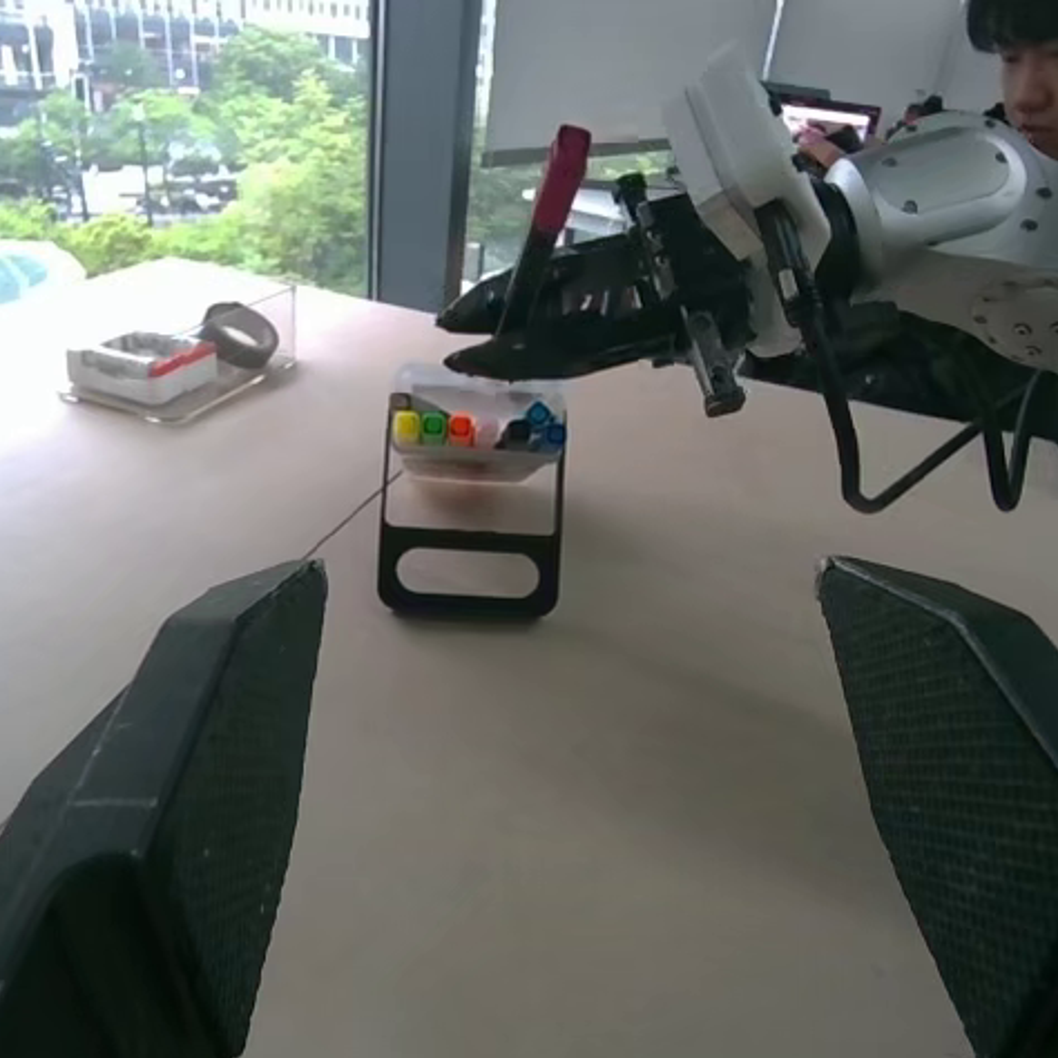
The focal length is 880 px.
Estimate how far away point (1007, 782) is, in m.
0.066
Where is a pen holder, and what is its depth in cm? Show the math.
Location: (467, 440)
Endpoints: (466, 618), (478, 379)
Apparent span = sqrt((478 - 466)**2 + (618 - 379)**2) = 239 px
Physical span ~ 9.8 cm
Depth = focal length * physical span / apparent span = 880 * 9.8 / 239 = 36.1 cm
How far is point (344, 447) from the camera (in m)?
0.495
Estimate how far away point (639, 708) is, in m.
0.334
